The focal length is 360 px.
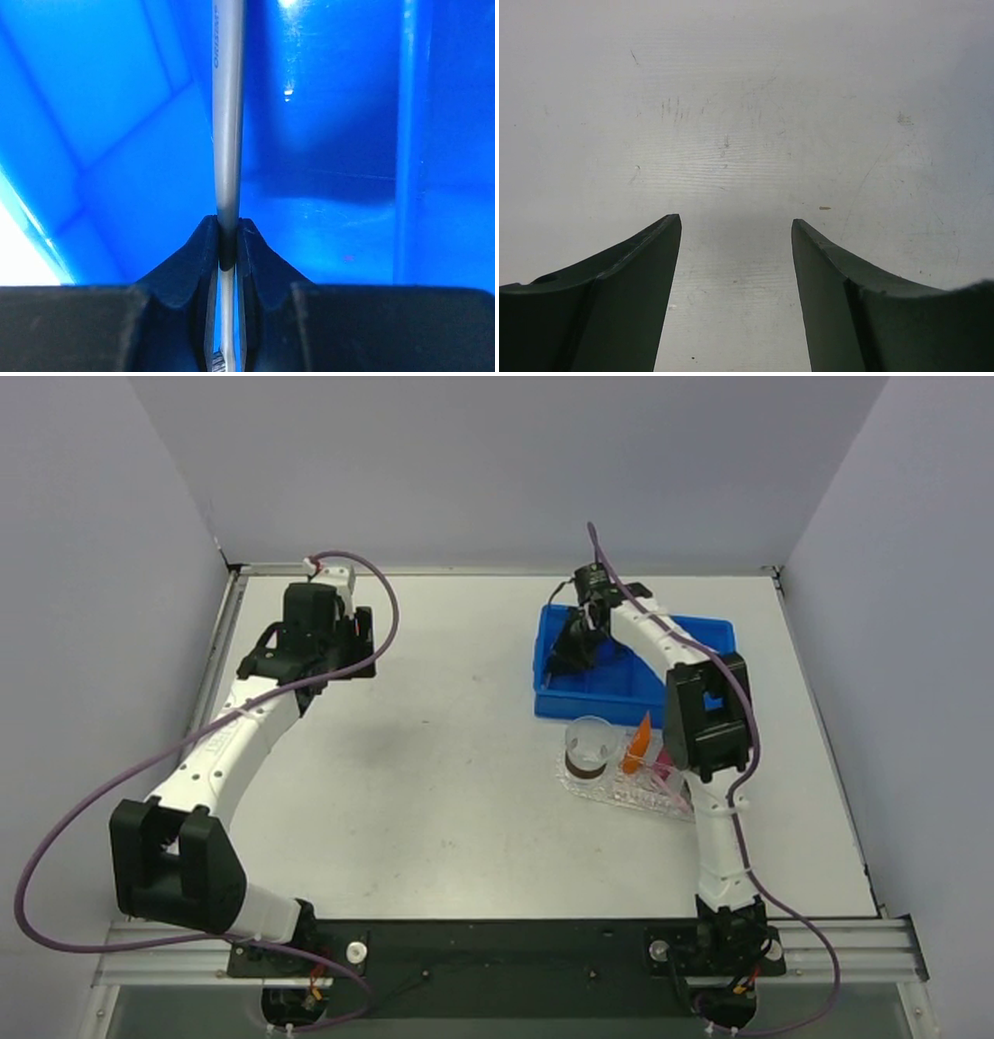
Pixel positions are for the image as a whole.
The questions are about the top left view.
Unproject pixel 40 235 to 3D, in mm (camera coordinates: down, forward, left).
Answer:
(13, 88, 53)

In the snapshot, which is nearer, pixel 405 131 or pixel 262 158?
pixel 405 131

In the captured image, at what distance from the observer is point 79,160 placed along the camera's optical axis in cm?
9.2

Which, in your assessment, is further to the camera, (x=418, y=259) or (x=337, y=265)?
(x=337, y=265)

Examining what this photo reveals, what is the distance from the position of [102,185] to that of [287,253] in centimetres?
10.3

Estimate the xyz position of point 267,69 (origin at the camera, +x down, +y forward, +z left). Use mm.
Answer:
(-40, 123, -7)

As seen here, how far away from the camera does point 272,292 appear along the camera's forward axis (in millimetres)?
73

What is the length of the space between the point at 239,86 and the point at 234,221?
0.05 meters

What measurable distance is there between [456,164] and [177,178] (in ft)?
0.31

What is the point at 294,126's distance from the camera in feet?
0.43

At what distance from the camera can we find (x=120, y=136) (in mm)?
103

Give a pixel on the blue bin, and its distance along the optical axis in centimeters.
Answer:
(110, 81), 9.6 centimeters

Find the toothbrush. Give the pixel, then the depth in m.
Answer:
(229, 99), 0.109 m

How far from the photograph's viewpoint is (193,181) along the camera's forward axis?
5.33 inches

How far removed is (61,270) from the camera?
0.10 meters

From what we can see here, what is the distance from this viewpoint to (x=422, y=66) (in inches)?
4.06

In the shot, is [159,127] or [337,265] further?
[337,265]

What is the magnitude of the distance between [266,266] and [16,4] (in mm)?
82

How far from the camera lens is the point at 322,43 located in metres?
0.11
